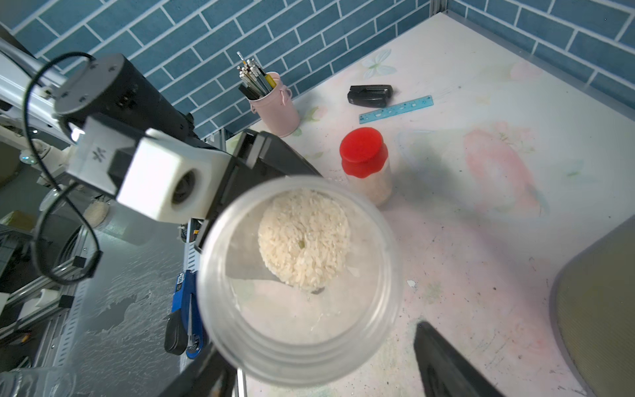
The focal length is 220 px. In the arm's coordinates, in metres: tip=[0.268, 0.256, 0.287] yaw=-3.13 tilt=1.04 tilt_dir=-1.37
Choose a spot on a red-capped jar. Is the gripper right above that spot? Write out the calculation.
Red-capped jar: at (362, 146)
Going straight down, the gripper lands at: (379, 346)
Gap right in the picture ~ 0.016 m, ignoring height (the point only appears left of the landing spot because of the viewpoint)
Gap up in the picture ~ 0.233 m
Picture right, in the arm's axes = (cos(yaw), sin(yaw)) = (cos(-3.13), sin(-3.13)) = (-1.000, -0.012)
Picture up, in the arm's axes = (-sin(yaw), cos(yaw)) = (0.012, -1.000)
Move = gap right * picture right + gap up * picture up = 0.016 * (-1.000, -0.012) + 0.233 * (0.012, -1.000) = (-0.013, -0.233) m
New position = tip + move = (0.268, 0.256) + (-0.013, -0.233) = (0.255, 0.023) m
Distance to move = sqrt((-0.013)**2 + (-0.233)**2) = 0.233 m
Lined up (within 0.02 m)? 0.233 >= 0.02, so no
